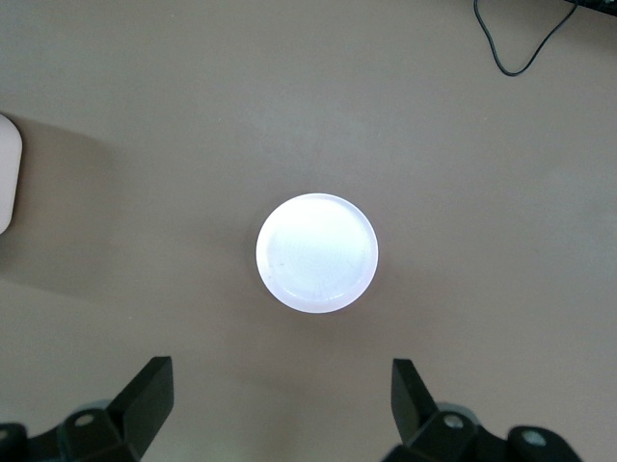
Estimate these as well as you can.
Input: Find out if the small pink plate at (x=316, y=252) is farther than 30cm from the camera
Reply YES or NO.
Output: YES
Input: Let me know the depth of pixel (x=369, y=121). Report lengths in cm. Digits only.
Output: 56.0
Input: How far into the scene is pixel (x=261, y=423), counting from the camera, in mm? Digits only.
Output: 620
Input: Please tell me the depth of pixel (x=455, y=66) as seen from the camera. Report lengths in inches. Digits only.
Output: 21.6
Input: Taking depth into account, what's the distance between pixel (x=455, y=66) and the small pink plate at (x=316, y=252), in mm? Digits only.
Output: 345
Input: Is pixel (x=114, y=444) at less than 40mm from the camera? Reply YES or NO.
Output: NO
